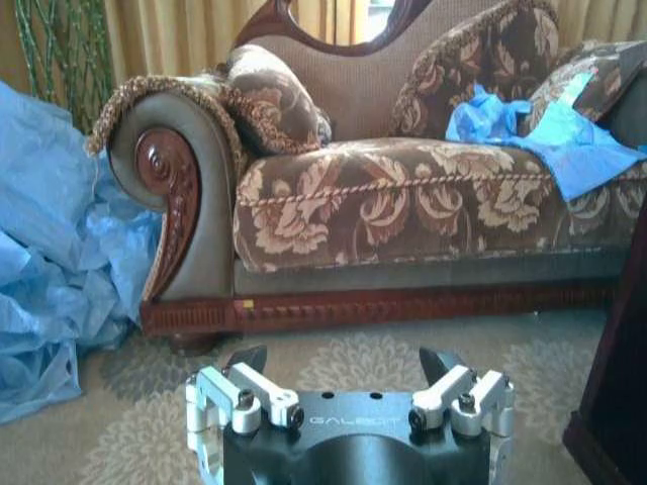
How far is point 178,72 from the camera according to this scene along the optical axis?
1.867 m

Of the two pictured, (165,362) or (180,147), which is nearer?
(180,147)

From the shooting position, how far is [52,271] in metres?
0.957

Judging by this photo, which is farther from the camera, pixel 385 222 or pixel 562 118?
pixel 562 118

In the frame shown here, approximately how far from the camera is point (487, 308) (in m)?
1.078

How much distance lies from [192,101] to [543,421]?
3.645 ft

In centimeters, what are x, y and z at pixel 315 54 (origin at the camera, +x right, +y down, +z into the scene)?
(-6.3, -72.4, 164.8)

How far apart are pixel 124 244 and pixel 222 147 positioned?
0.460 metres

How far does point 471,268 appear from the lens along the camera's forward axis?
104.2cm

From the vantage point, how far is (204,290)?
0.955 m

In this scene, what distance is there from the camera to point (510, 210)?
91.7 centimetres

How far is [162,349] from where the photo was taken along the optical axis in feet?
3.466

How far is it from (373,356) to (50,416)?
89.3 centimetres

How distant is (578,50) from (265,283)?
1.614 metres

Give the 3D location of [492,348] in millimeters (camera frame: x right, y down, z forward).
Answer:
(550, 256, 1097)

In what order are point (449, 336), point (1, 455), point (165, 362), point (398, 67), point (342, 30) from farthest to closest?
1. point (342, 30)
2. point (398, 67)
3. point (449, 336)
4. point (165, 362)
5. point (1, 455)

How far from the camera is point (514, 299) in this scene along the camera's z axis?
1.083 metres

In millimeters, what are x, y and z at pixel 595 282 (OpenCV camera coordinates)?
(913, 93, 1115)

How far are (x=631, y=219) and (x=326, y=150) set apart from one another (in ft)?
2.999

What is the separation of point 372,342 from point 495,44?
1162mm

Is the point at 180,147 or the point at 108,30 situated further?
the point at 108,30

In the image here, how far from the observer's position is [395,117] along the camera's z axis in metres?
1.506

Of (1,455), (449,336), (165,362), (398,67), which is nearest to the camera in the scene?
(1,455)
